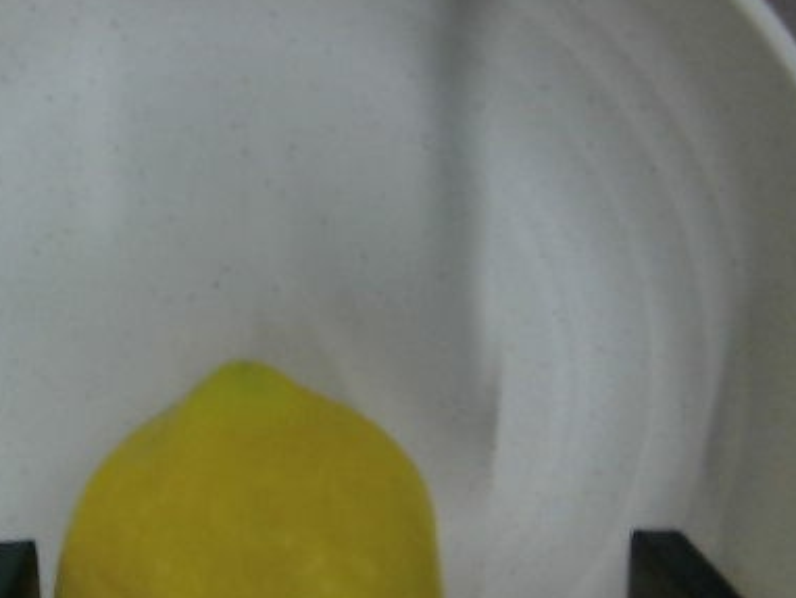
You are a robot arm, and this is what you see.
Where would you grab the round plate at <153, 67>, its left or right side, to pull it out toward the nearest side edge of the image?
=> left
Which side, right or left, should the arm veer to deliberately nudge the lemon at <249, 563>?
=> left
